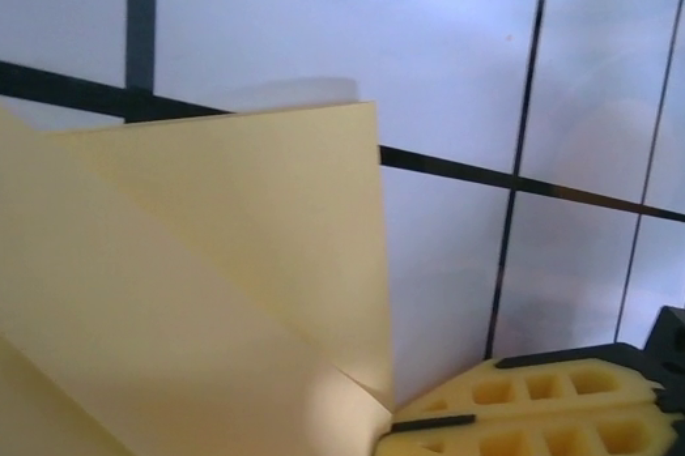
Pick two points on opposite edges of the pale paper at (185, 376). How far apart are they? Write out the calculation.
Actual size ~ 3.0 cm
Edge pixels: (128, 446), (249, 299)
Size in pixels = sqrt((249 - 128)**2 + (446 - 299)**2) = 190 px
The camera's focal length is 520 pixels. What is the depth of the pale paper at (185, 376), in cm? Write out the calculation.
Distance = focal length * actual size / size in pixels = 520 * 3.0 / 190 = 8.2 cm
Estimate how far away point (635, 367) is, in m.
0.126
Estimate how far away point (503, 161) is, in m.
0.139
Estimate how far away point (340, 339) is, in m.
0.110
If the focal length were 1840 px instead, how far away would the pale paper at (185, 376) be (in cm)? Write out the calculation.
Distance = focal length * actual size / size in pixels = 1840 * 3.0 / 190 = 29.1 cm
